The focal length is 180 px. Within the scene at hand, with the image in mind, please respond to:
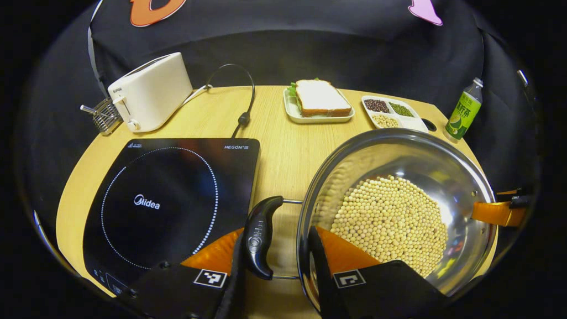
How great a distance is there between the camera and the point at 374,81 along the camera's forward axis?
19.14 inches

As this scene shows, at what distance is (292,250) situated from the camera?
0.587ft

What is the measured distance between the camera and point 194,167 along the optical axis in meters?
0.20

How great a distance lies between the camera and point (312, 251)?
106 millimetres

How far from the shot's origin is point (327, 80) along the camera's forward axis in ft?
1.65

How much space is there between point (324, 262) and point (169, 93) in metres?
0.47

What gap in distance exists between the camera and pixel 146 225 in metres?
0.14

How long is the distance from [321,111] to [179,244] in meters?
0.32

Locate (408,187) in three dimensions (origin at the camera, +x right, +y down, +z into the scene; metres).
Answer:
(0.174, 0.045, 0.200)

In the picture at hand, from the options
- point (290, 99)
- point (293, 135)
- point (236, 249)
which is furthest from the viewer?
point (290, 99)

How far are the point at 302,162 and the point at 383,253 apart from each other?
0.19 metres

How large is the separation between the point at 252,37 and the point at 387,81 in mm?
470

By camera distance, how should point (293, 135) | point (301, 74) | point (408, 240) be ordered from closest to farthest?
point (408, 240), point (293, 135), point (301, 74)

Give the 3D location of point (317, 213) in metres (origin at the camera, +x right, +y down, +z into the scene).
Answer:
(0.032, 0.059, 0.160)

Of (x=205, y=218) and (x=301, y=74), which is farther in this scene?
(x=301, y=74)

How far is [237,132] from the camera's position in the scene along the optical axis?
0.32 metres

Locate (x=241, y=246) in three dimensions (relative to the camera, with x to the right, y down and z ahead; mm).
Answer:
(-31, 71, 111)

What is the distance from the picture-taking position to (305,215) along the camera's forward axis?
5.04 inches

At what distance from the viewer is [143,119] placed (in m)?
0.29

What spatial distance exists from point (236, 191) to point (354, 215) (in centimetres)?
13.5

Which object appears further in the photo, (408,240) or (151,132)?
(151,132)

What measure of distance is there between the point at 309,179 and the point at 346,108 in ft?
0.60

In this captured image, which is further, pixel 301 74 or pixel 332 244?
pixel 301 74
